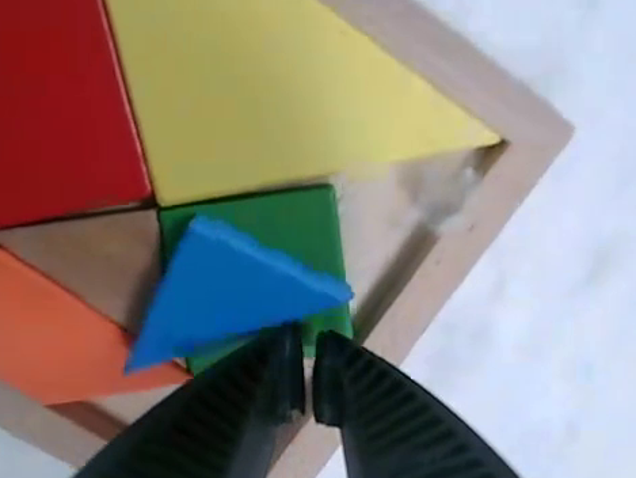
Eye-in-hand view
Judging from the image, how far is the red triangle at (14, 101) from the point at (354, 379)? In cm, please. No need to be exact. Spell it out.
eight centimetres
Judging from the image, how far is the blue triangle at (217, 296) from the point at (578, 61)? In cm, please. No need to be exact. Spell it out.
nine centimetres
Judging from the image, how far is the green square at (277, 223) from the tan triangle at (87, 264)? In cm, please. No need to be exact. Spell it out.
four centimetres
Judging from the image, how far is the yellow triangle at (244, 74) from the orange parallelogram at (14, 322)? In cm, please. No need to be exact. Spell it out.
seven centimetres
Judging from the image, how far is the point at (26, 170) from the point at (613, 287)? In cm, please. No need to be exact. Spell it out.
thirteen centimetres
Judging from the image, how far is the point at (457, 22) from the point at (491, 370)? In cm, please. No need to be exact. Spell it out.
eight centimetres
More than 20 centimetres between the camera and the blue triangle at (217, 296)? Reply YES or NO.
NO
How far off is the yellow triangle at (244, 74) from whoever took this picture? In cm, please. No need to be exact. Spell it out.
twelve centimetres
